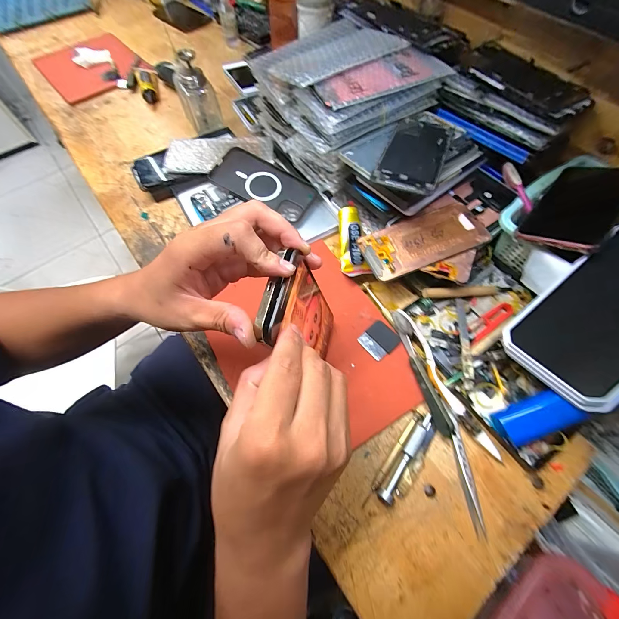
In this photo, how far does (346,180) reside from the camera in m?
0.419

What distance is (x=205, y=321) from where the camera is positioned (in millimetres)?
207

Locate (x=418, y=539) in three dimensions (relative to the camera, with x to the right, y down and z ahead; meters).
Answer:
(0.101, 0.214, 0.264)

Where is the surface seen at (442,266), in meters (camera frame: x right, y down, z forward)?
(0.161, -0.052, 0.344)

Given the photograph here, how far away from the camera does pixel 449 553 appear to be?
0.261 metres

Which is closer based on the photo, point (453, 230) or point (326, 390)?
point (326, 390)

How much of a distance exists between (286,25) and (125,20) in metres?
0.452

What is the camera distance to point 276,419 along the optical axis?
0.502ft

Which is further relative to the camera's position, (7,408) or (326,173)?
(326,173)

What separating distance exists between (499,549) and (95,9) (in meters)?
1.392

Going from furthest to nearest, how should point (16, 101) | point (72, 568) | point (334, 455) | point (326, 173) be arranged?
point (16, 101)
point (326, 173)
point (72, 568)
point (334, 455)

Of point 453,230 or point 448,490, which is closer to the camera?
point 448,490

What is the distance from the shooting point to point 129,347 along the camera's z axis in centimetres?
108.1

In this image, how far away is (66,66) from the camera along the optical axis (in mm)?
625

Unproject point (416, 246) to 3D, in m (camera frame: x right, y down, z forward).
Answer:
(0.135, -0.079, 0.358)

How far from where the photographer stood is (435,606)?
0.244m

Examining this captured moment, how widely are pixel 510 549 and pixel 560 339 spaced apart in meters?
0.280

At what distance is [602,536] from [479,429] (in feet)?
0.689

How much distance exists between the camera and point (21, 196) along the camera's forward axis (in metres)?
1.393

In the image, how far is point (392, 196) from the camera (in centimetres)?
35.0

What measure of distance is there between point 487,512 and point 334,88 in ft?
1.632

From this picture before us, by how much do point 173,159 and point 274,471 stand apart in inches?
19.64

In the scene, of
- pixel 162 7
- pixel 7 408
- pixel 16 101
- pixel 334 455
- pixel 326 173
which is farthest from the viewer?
pixel 16 101
